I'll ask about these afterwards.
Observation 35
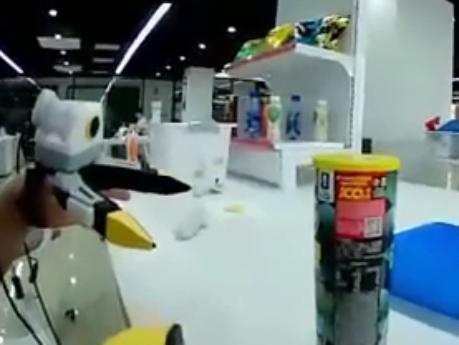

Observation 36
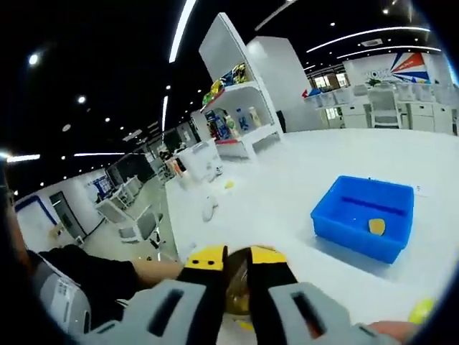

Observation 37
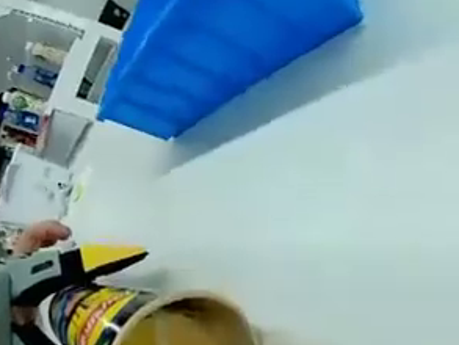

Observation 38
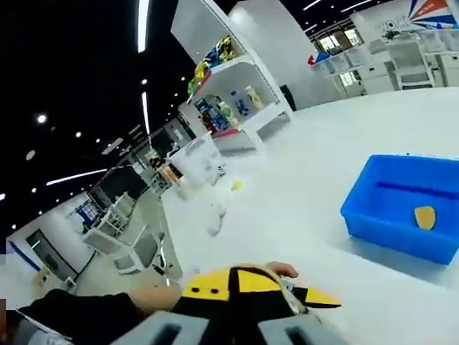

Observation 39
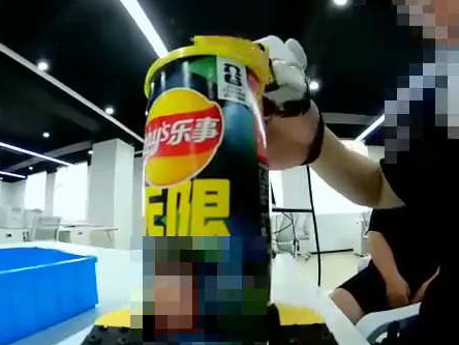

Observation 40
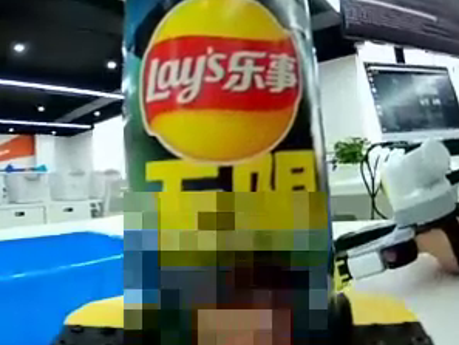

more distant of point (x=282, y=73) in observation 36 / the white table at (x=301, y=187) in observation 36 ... point (x=282, y=73) in observation 36
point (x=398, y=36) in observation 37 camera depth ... 12.4 centimetres
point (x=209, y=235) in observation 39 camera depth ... 8.1 centimetres
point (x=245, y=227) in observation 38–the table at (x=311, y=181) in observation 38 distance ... 23.6 centimetres
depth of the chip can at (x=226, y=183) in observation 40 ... 8.0 centimetres
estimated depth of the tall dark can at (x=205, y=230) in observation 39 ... 8.1 centimetres
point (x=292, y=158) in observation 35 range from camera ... 126.9 centimetres
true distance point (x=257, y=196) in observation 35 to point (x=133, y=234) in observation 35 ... 85.7 centimetres
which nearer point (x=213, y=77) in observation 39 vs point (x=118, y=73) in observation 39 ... point (x=213, y=77) in observation 39
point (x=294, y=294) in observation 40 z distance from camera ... 8.1 centimetres
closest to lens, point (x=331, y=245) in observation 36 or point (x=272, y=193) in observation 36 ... point (x=331, y=245) in observation 36
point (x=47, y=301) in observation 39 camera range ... 13.7 centimetres
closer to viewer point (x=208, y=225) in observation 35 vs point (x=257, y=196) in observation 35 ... point (x=208, y=225) in observation 35
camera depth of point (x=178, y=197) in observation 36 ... 96.7 centimetres
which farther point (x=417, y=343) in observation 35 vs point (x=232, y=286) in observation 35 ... point (x=232, y=286) in observation 35
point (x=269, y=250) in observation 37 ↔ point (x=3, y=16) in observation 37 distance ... 126.9 centimetres
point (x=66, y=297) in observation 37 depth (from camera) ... 20.2 centimetres
